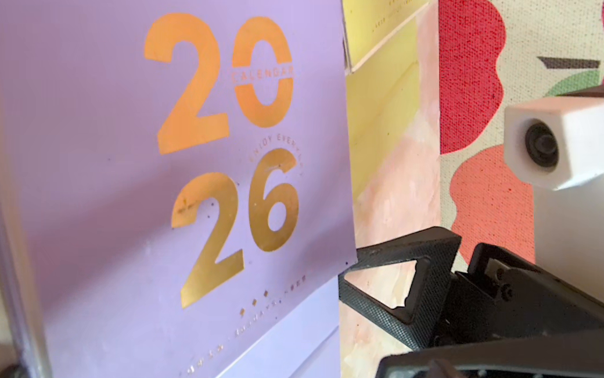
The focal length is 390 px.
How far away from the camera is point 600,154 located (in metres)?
0.143

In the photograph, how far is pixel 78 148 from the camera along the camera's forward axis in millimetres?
82

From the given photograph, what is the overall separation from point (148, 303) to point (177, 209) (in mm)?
26

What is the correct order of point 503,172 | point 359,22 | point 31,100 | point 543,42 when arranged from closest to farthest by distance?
1. point 31,100
2. point 359,22
3. point 543,42
4. point 503,172

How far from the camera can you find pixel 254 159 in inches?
5.35

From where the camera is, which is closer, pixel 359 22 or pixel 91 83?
pixel 91 83

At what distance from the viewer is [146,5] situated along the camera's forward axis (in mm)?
92

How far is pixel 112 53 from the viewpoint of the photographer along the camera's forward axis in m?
0.086

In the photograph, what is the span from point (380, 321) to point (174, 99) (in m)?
0.163

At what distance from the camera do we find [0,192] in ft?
0.241

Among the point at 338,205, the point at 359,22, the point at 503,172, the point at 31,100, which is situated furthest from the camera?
the point at 503,172

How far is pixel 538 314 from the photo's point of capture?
7.40 inches

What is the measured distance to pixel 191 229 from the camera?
0.115 metres

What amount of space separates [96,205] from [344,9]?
155 mm

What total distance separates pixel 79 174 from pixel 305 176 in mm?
96

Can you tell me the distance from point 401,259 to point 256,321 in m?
0.092

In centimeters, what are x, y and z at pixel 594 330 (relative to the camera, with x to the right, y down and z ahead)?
(9.9, 4.5, 16.5)

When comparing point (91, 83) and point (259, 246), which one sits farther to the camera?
point (259, 246)

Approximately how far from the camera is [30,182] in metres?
0.075

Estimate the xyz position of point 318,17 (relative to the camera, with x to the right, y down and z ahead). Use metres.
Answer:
(0.006, -0.066, 0.160)

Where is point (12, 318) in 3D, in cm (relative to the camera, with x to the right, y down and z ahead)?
(-6.9, 2.9, 8.3)

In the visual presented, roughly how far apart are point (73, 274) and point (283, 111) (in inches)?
3.53

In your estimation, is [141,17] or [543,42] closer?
[141,17]
